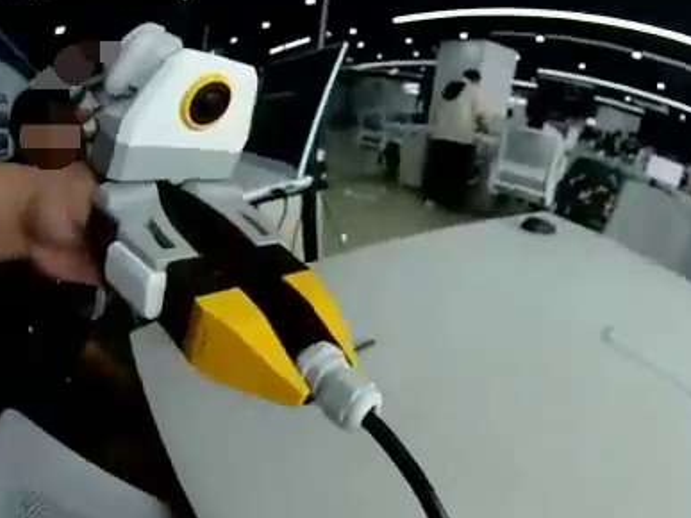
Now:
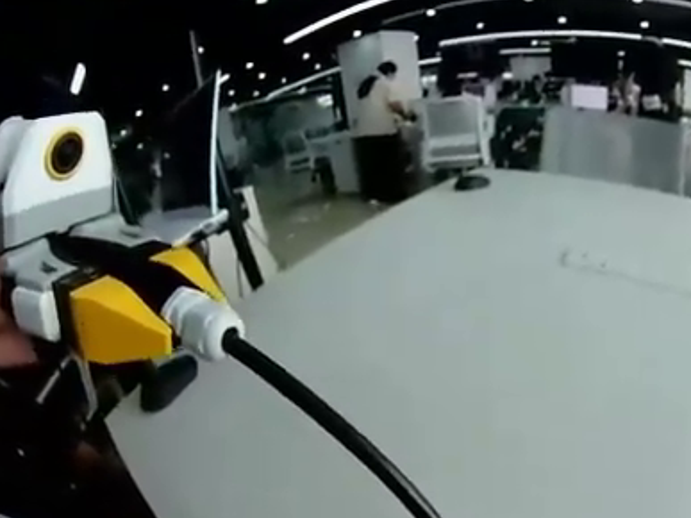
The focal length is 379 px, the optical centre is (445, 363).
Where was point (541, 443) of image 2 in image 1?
[549, 501]
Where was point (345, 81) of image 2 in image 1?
[437, 76]
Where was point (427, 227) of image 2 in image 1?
[488, 258]
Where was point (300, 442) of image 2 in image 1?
[334, 433]
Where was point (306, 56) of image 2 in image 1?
[408, 40]
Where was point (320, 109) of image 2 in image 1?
[403, 95]
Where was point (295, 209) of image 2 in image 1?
[352, 183]
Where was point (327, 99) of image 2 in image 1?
[414, 87]
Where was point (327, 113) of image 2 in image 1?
[409, 101]
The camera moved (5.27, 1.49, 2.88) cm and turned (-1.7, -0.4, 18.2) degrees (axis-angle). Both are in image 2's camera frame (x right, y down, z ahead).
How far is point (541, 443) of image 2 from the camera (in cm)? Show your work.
In image 1: (549, 501)
Lens distortion: too large to triangulate
Depth by eye: about 29.8 cm
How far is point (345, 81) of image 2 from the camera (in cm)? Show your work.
In image 1: (437, 76)
Lens distortion: too large to triangulate
Depth by eye: about 386.8 cm
